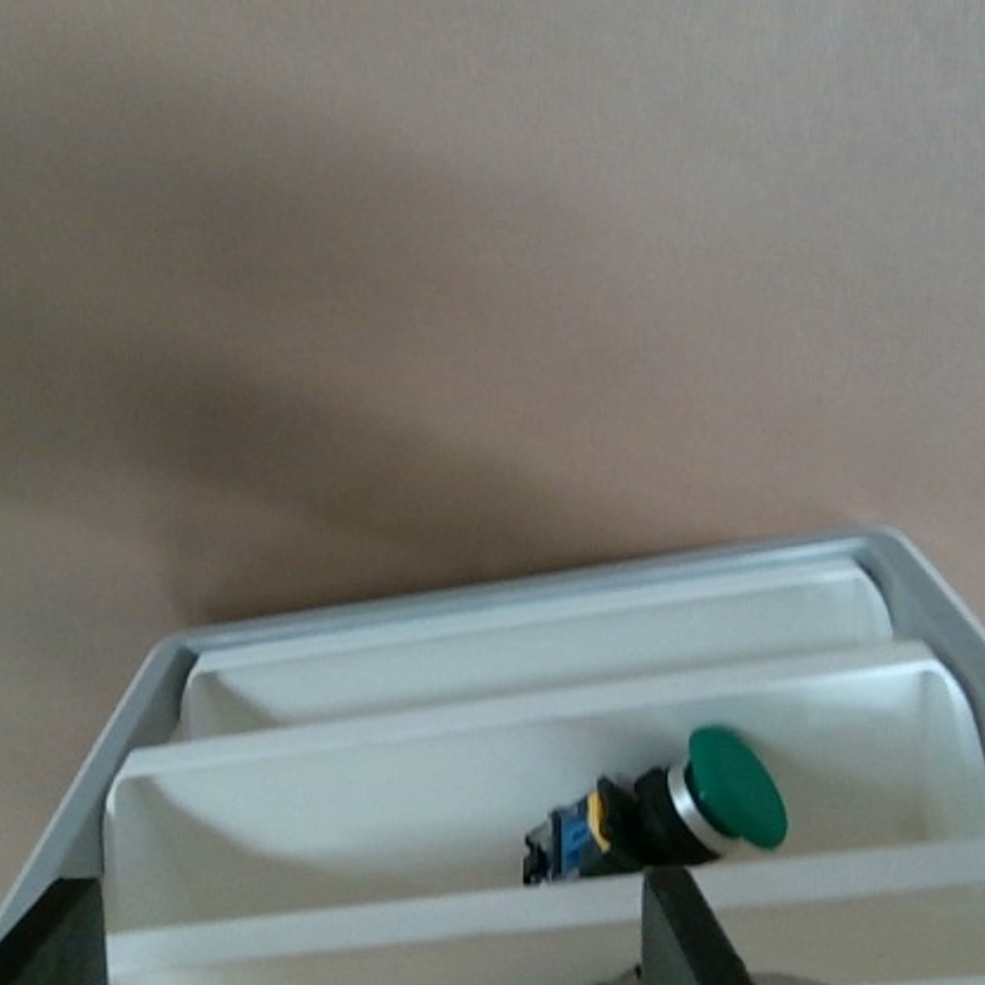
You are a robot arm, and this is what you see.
[request] What depth would a depth sensor at the camera report for the green-capped push-button at x=711, y=796?
[reply] About 25.7 centimetres.
[request] What lateral offset do the fingertips have to make up to be aligned with the green-capped push-button at x=711, y=796?
[reply] 8.7 centimetres right.
